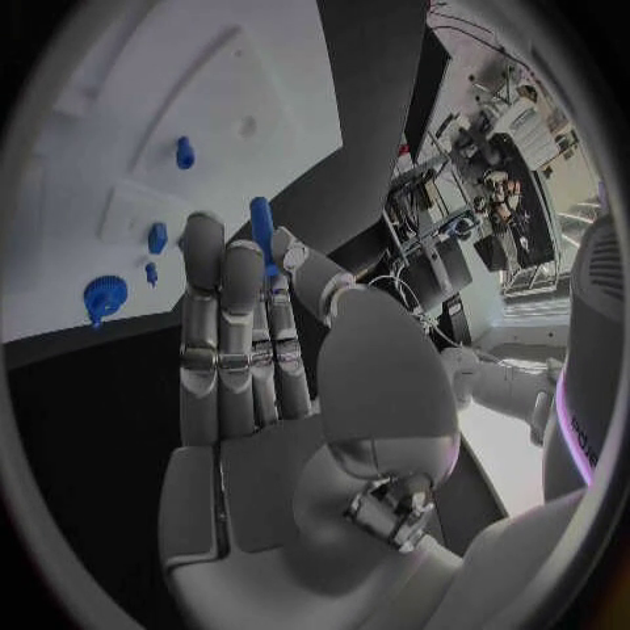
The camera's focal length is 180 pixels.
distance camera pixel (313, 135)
6.0 inches.
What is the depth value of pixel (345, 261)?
52.4 inches.
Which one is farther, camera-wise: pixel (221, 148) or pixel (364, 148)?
Pixel (364, 148).
